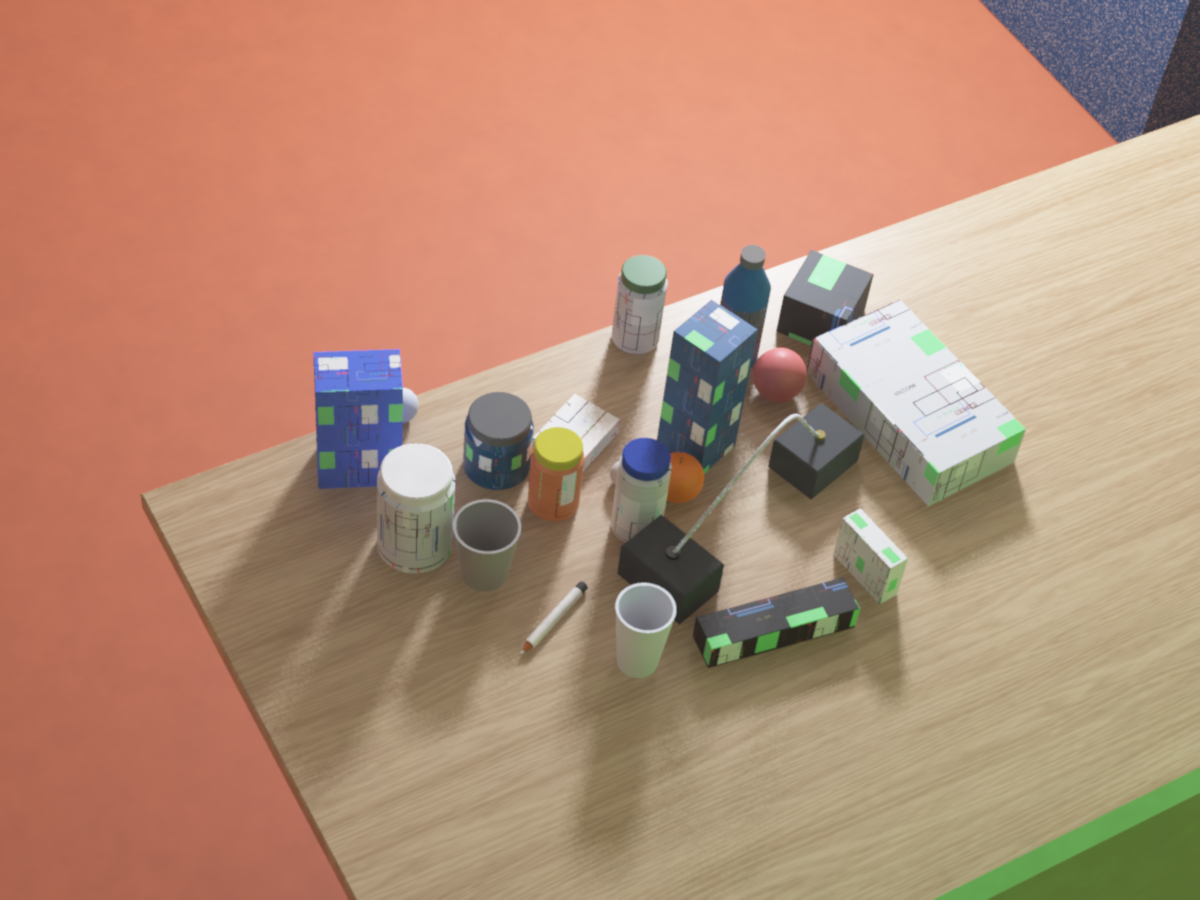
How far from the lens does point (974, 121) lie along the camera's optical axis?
160.72 inches

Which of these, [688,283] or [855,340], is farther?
[688,283]

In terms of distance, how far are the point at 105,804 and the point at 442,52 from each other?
1656 mm

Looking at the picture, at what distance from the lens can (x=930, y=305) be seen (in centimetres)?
287.0

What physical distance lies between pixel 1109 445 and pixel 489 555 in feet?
2.676

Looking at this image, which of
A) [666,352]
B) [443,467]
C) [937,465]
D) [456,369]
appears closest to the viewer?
[443,467]

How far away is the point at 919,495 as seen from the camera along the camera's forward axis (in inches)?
104.81

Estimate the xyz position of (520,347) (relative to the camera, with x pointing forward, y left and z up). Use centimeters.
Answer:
(363.9, 13.1, 16.9)

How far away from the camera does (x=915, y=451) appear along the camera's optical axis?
263.0 centimetres

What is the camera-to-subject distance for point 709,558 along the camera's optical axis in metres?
2.509

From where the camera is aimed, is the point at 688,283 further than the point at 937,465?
Yes

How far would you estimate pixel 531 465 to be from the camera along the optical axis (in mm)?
2546

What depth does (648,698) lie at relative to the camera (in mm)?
2451

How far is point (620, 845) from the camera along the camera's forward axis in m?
2.331

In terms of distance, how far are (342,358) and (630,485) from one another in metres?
0.356

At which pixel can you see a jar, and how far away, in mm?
(556, 474), 2524 mm

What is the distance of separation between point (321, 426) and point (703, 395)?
439 millimetres

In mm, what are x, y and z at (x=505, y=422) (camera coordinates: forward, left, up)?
(2563, 110, 32)
